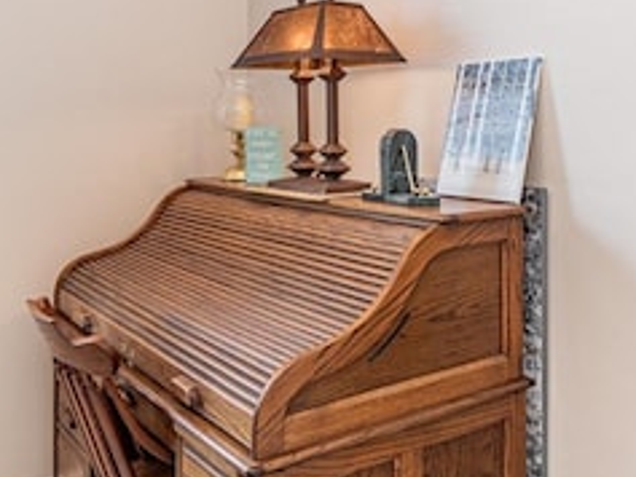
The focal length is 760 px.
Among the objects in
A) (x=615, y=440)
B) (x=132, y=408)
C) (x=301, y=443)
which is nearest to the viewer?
(x=301, y=443)

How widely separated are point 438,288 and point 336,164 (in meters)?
0.65

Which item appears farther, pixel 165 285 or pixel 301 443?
pixel 165 285

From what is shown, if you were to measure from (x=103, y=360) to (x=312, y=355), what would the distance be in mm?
611

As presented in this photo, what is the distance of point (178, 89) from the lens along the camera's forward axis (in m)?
2.81

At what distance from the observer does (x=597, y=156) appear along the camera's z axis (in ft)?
5.13

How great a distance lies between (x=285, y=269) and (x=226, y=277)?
0.69 ft

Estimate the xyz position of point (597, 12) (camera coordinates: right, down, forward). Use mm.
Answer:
(600, -485, 1518)

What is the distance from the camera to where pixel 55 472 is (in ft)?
8.40

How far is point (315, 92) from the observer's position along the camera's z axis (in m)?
2.53

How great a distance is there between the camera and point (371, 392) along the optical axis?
4.76 ft

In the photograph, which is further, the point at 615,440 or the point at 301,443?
the point at 615,440

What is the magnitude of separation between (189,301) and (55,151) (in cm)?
102

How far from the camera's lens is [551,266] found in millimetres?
1711

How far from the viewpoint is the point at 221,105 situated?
2.41 metres

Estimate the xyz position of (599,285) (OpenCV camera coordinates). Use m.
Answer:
(0.61, 0.10, 1.61)

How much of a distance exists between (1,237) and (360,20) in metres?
1.40

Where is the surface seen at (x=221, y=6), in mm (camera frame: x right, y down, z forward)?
(-359, -890, 2836)

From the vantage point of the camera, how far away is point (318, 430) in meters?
1.39

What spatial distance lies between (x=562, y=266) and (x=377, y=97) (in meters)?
0.83

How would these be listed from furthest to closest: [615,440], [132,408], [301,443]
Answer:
[132,408]
[615,440]
[301,443]

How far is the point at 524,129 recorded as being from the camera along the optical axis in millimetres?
1656
